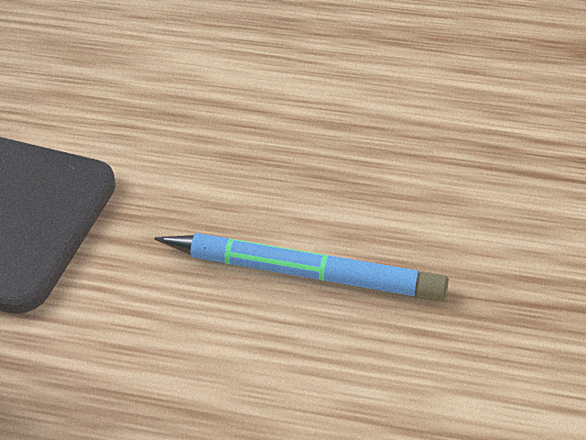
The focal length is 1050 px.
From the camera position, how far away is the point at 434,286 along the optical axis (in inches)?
14.38

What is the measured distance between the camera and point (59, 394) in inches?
13.79

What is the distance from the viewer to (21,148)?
0.418m

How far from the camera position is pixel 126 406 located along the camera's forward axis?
1.136ft

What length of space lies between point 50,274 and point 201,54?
13.8cm

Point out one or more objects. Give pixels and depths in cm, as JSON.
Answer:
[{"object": "pen", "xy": [311, 265], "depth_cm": 37.3}]

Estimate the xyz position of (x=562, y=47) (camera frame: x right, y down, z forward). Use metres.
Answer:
(0.118, -0.076, 0.462)

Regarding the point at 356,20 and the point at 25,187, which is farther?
the point at 356,20

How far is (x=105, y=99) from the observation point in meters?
0.448

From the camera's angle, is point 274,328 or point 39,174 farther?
point 39,174

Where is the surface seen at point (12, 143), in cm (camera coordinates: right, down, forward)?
(-11.2, -3.0, 42.0)

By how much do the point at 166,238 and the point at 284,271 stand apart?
0.046 meters

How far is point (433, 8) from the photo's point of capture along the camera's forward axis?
0.483 metres

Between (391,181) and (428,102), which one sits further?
(428,102)

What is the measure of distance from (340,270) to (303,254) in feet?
0.048

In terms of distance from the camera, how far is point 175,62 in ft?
1.519

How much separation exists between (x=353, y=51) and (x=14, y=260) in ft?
0.580

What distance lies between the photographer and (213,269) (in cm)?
38.4
